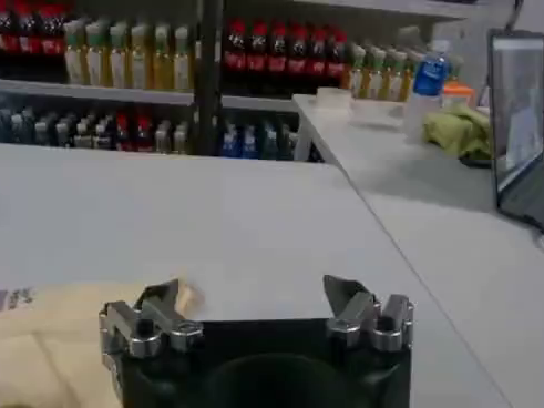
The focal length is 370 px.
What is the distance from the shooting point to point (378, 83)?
1.36 m

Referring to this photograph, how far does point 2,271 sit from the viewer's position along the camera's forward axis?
12.47 inches

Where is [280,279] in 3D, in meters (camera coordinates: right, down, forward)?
(0.008, 0.075, 0.364)

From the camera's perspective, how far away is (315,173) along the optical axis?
616 millimetres

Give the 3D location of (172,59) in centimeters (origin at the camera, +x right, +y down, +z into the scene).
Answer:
(-34.5, -49.8, 125.0)

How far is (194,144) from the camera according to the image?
138.1 centimetres

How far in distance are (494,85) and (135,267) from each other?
1.740ft

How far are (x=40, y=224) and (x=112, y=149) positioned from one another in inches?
41.14

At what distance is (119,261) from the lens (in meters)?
0.35

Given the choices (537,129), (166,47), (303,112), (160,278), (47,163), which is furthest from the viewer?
(166,47)

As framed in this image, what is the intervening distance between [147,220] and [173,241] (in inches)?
2.10

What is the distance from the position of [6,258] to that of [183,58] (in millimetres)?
1064

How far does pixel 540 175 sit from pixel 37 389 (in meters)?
0.81

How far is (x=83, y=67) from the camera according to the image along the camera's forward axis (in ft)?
3.98

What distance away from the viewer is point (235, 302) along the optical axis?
12.90 inches

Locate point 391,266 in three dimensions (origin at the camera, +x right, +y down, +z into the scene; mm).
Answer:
(130, 69, 410)

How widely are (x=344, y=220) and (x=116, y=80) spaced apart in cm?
108.3

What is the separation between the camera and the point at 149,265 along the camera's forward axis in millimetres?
354

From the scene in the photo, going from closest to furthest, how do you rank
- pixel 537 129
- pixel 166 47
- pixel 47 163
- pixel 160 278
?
pixel 160 278, pixel 47 163, pixel 537 129, pixel 166 47

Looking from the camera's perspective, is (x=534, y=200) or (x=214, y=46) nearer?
(x=534, y=200)

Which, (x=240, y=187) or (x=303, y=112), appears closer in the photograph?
(x=240, y=187)

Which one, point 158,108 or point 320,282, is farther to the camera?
point 158,108

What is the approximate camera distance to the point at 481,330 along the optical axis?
33.9 cm
